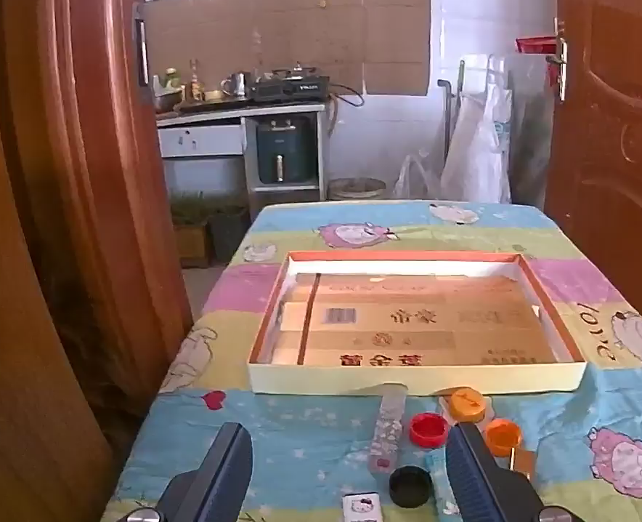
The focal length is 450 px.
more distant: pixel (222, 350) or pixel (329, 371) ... Pixel (222, 350).
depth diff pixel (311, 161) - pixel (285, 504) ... 170.3 cm.
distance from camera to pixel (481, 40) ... 203.0 cm.
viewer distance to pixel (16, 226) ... 23.2 cm.
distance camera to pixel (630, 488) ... 24.1 cm.
